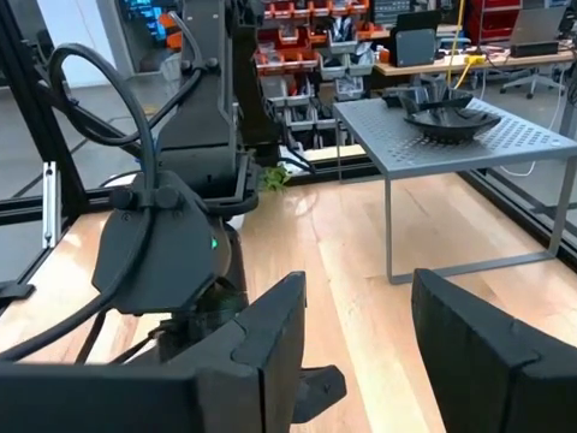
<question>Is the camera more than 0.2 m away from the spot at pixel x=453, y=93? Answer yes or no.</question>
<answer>Yes.</answer>
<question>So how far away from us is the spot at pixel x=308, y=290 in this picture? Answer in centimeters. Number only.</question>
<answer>48.9</answer>
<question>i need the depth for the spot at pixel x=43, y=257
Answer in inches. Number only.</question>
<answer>24.7</answer>
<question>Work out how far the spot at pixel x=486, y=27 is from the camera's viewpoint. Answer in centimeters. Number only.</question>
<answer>363.6</answer>
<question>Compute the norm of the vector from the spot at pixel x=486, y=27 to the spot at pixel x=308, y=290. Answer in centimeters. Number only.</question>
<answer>415.9</answer>
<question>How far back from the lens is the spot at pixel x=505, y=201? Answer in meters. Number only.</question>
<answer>0.592</answer>
